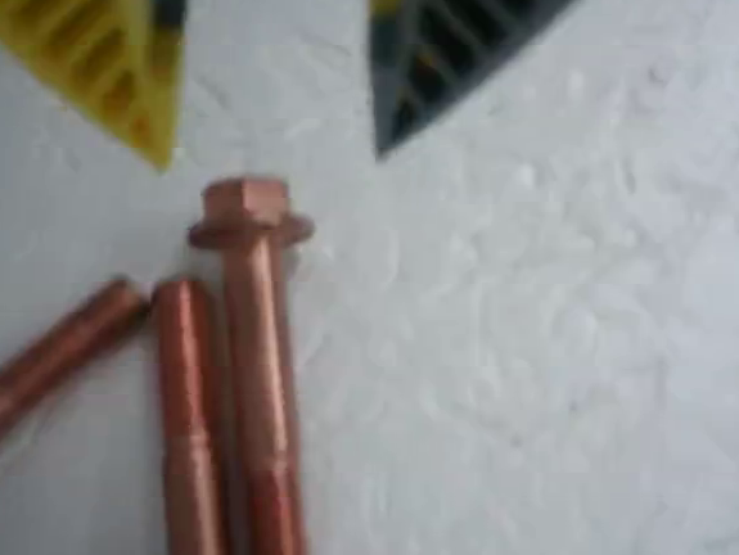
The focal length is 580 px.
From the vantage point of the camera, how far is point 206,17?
17.8 cm

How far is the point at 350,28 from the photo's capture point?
0.601ft

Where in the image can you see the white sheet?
(562,347)

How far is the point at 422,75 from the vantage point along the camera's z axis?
0.08 meters

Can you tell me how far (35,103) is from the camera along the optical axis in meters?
0.18

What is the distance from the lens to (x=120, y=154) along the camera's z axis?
183 millimetres

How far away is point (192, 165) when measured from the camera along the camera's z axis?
0.19 metres

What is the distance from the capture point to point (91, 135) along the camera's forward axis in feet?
0.59

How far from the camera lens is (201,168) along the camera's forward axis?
0.19 m
